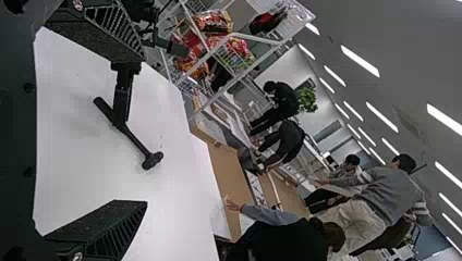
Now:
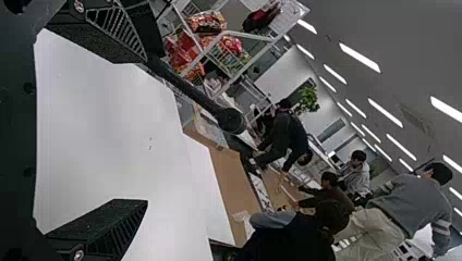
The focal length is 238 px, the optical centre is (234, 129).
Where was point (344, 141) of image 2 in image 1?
[340, 143]
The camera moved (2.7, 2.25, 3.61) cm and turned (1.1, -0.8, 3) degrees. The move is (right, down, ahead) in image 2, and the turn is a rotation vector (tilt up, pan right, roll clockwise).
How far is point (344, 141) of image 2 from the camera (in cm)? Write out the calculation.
Match in image 1: (340, 143)
Lens distortion: small
Corrected for the turn = (340, 143) rotated by (-1.1, 0.8, -3) degrees = (345, 142)
Parallax in x = 345 - 344 = 1 px, too small to triangulate
Estimated depth: about 733.5 cm
